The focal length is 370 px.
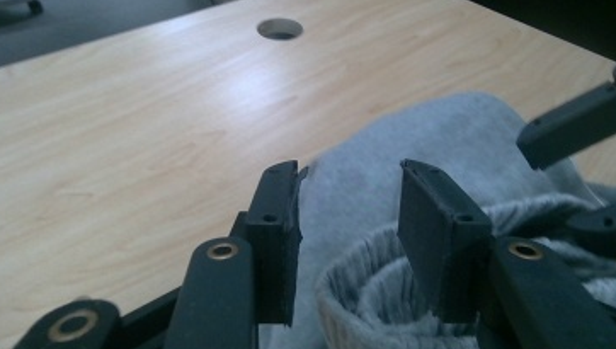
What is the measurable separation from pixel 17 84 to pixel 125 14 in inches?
59.88

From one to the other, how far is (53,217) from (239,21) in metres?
0.27

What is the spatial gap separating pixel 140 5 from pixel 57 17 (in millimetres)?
332

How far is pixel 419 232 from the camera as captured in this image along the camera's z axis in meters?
0.09

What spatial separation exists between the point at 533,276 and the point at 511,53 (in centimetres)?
40.1

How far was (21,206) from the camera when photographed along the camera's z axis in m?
0.23

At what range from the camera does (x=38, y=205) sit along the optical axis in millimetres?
230

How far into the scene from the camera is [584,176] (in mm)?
274

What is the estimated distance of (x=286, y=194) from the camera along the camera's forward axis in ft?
0.28

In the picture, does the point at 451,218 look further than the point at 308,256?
No

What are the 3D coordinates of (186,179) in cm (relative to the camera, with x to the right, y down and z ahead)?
(-8.2, 0.3, 25.0)

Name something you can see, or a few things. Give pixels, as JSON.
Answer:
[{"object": "ribbed band", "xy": [359, 293]}]

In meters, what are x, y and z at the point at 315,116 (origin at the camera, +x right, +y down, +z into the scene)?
(0.006, -0.047, 0.301)

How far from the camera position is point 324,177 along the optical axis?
0.611ft

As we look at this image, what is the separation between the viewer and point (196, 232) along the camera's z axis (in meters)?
0.22

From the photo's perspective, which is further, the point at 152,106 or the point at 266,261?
the point at 152,106

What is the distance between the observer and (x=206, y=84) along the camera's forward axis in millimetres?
321

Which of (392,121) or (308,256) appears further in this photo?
(392,121)
